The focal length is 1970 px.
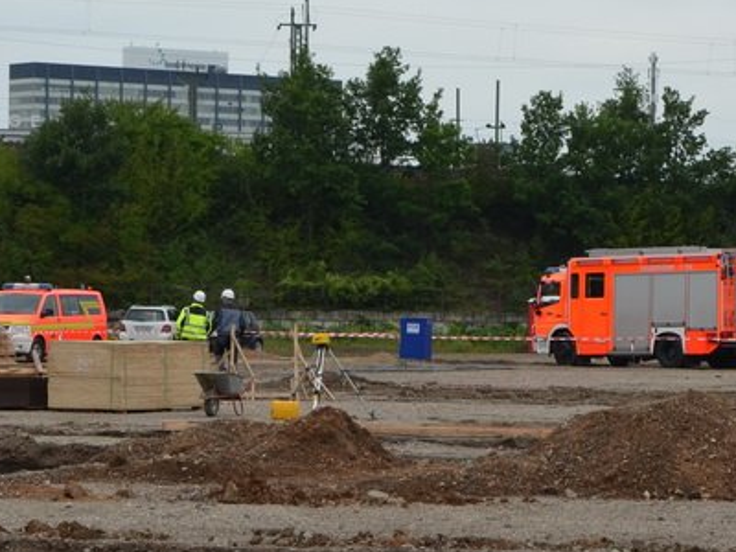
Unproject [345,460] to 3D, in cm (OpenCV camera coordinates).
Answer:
(-23, 190, 2033)

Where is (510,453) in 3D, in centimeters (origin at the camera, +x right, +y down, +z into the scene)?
(148, 184, 2041)

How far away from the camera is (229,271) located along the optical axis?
2777 inches

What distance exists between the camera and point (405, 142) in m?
78.5

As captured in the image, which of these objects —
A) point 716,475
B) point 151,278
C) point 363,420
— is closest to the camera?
point 716,475

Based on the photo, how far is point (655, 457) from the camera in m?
18.8

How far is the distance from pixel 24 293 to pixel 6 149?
35082 millimetres

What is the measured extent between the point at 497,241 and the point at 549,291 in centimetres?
2401

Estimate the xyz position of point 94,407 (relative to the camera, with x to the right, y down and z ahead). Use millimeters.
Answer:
(-4171, 2013, 30390)

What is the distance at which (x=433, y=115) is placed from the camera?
7888 centimetres

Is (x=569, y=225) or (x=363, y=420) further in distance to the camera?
(x=569, y=225)

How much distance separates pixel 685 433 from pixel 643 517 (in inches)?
100

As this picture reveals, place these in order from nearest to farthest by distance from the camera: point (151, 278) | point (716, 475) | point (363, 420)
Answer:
1. point (716, 475)
2. point (363, 420)
3. point (151, 278)

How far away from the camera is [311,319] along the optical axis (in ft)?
208

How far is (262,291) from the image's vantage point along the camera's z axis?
69.6 metres

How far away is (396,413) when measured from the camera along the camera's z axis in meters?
30.6

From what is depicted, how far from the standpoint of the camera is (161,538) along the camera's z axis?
587 inches

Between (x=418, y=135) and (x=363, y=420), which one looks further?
(x=418, y=135)

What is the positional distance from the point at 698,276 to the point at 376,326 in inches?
645

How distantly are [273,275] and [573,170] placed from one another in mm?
13257

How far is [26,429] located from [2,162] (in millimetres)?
48502

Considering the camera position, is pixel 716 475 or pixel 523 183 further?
pixel 523 183

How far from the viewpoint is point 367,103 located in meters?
78.5
